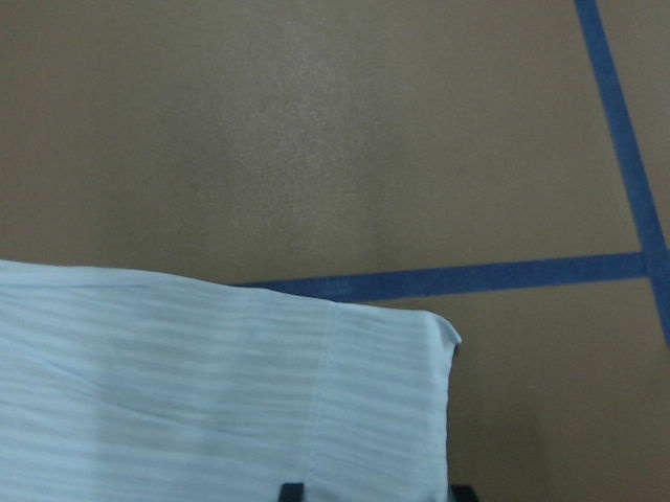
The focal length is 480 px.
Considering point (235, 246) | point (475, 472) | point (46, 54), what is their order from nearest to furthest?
point (475, 472)
point (235, 246)
point (46, 54)

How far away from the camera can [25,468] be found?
152 millimetres

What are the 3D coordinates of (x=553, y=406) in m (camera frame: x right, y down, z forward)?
(0.074, 0.054, 0.165)

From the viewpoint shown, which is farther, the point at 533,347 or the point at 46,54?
the point at 46,54

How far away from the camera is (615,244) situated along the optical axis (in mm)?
183

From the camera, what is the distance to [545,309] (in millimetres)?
175

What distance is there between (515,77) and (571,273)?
0.280 ft

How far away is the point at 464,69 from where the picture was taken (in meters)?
0.204

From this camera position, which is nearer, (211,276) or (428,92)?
(211,276)

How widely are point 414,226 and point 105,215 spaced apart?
0.115 m

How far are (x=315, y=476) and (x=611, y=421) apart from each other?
102 mm

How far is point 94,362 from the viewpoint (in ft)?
0.528

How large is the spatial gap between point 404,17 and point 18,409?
0.211 meters

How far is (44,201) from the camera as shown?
180 mm

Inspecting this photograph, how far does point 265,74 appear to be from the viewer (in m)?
0.200

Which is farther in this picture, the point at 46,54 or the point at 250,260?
the point at 46,54

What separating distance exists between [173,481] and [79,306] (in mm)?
67

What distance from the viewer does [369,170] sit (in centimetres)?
18.9

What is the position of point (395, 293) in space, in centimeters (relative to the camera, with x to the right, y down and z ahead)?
(2.1, 1.6, 17.4)

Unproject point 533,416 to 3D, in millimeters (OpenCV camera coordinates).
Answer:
(67, 57, 164)

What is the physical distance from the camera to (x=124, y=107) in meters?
0.193

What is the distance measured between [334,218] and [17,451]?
0.130 meters

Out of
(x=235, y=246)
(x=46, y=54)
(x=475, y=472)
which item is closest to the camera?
(x=475, y=472)
